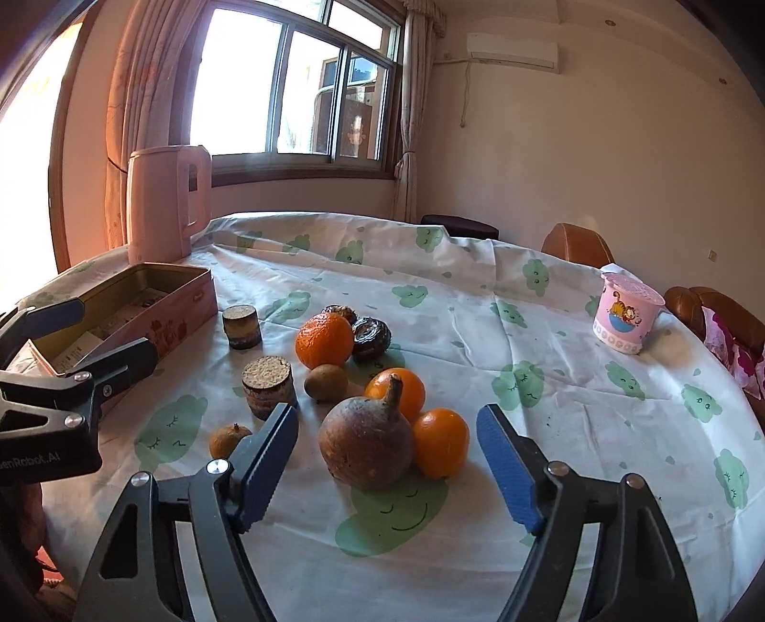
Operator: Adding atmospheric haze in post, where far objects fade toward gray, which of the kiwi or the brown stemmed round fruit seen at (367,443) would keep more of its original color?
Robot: the brown stemmed round fruit
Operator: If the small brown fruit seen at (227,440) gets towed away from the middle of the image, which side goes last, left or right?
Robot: right
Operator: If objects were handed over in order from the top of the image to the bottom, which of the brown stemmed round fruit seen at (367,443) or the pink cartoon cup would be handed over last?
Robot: the brown stemmed round fruit
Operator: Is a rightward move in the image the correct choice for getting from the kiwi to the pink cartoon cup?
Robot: yes
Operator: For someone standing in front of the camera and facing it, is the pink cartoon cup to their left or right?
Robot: left
